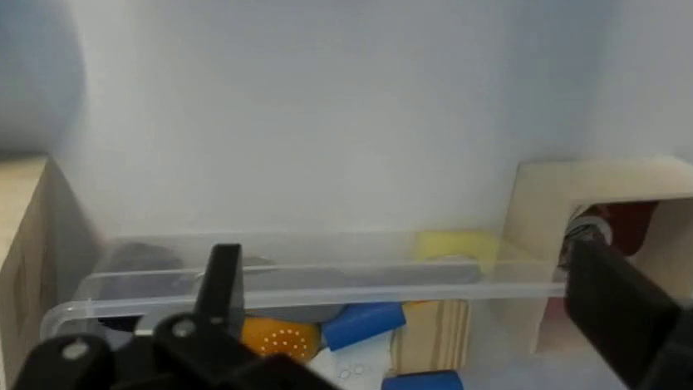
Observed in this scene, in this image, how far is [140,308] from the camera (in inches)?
11.95

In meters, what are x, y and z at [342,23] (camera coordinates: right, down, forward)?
(-0.003, -0.107, 0.380)

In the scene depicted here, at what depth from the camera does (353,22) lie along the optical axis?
382 mm

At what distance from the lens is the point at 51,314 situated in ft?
0.956

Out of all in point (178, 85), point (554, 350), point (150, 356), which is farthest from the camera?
point (554, 350)

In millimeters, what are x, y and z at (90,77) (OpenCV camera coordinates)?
(-153, -70, 352)

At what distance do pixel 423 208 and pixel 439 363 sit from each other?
14.6 cm

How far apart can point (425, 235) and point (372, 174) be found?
0.070 metres

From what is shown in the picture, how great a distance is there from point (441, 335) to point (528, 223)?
0.118m

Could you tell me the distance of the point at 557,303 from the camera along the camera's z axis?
0.495 metres

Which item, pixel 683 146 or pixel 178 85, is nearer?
pixel 178 85

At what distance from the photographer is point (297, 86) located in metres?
0.390

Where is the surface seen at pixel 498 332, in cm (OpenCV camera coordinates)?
(12.9, 11.8, 53.8)

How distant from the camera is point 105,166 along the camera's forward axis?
378mm

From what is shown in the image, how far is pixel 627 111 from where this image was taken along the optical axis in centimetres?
46.8

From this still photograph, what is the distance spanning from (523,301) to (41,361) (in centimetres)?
43.9

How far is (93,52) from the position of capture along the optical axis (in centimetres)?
34.6

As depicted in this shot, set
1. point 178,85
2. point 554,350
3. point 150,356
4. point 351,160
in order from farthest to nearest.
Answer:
point 554,350, point 351,160, point 178,85, point 150,356

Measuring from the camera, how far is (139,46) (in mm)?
352

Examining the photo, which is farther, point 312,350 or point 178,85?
point 312,350

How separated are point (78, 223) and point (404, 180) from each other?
0.227 metres

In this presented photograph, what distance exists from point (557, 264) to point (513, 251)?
39 mm

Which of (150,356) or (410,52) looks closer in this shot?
(150,356)
